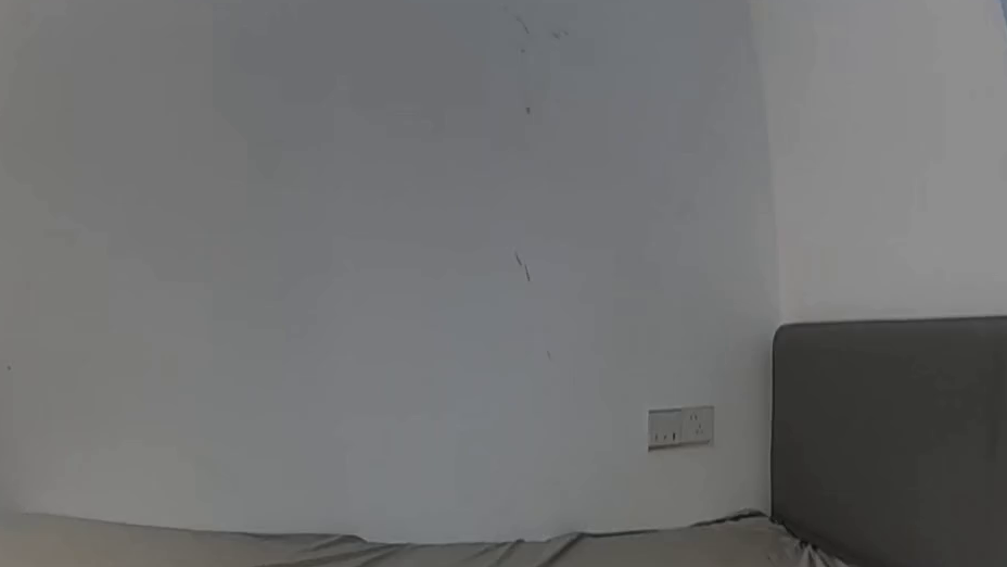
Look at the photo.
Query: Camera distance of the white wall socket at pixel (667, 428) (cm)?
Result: 146.9 centimeters
